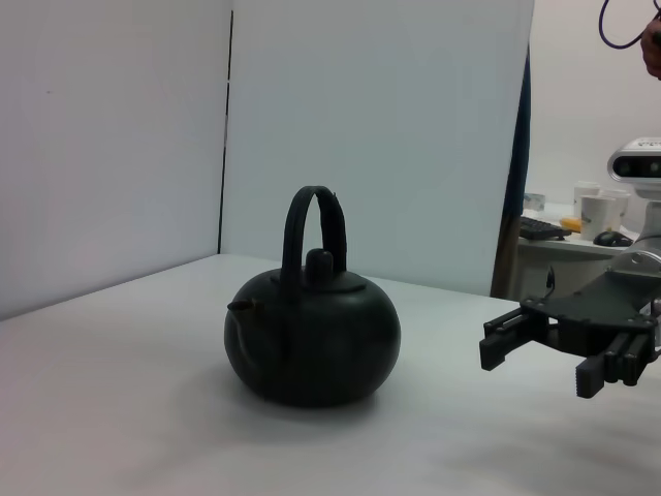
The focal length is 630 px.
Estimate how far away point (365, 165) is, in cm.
85.9
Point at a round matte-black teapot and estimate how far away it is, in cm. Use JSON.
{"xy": [313, 330], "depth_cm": 42.7}
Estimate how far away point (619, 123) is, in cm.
221.0
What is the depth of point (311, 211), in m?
0.902
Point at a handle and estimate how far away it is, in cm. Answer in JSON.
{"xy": [334, 231], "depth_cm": 49.7}
